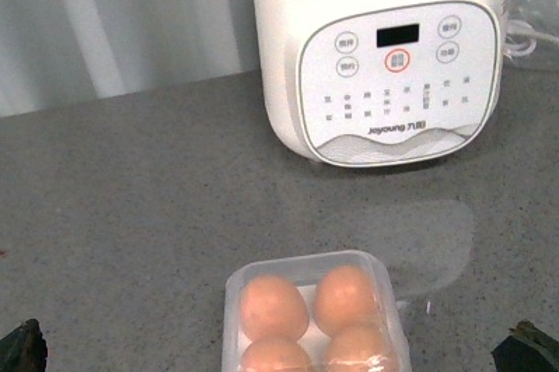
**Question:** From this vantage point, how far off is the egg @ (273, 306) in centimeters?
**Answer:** 32.2

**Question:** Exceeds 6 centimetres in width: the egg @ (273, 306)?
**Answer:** No.

